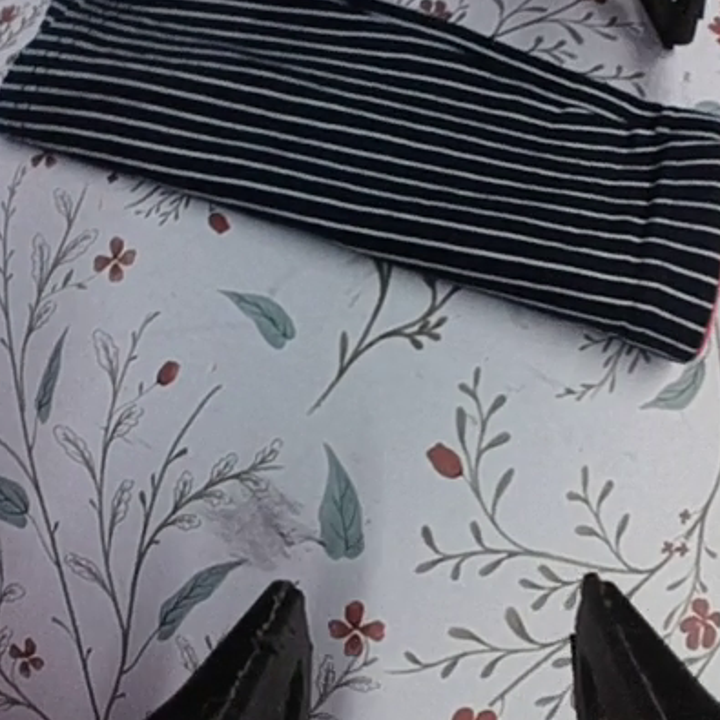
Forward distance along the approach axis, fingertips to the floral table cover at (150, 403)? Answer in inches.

about 2.9 in

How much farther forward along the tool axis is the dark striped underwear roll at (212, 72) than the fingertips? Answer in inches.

about 5.8 in

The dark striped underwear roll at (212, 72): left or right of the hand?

left

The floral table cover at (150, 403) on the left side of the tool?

yes

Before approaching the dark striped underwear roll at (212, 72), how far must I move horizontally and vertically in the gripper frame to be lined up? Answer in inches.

left: 3.1 in / up: 2.9 in

